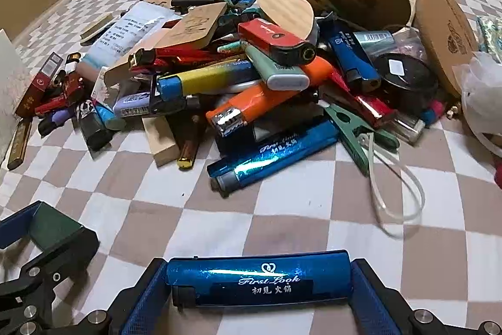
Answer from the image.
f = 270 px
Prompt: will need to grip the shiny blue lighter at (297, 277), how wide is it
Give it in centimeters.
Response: Roughly 2.0 centimeters

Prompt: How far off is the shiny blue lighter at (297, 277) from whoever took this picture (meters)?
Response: Roughly 0.103 meters

